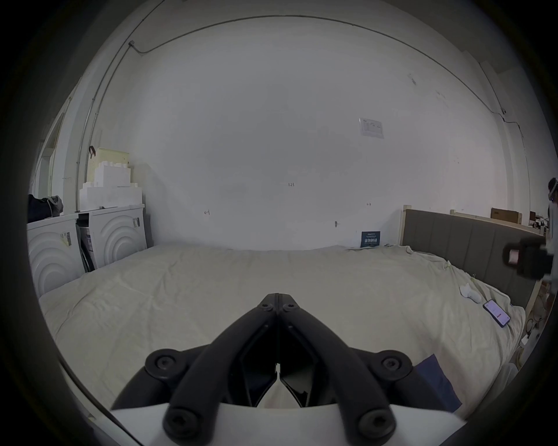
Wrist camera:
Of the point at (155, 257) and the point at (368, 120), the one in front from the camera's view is the point at (155, 257).
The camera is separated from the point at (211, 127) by 43.1 inches.
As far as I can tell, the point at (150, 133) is 43.2 inches from the camera.
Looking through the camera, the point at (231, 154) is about 44.3 inches away.
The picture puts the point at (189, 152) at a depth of 44.4 inches.
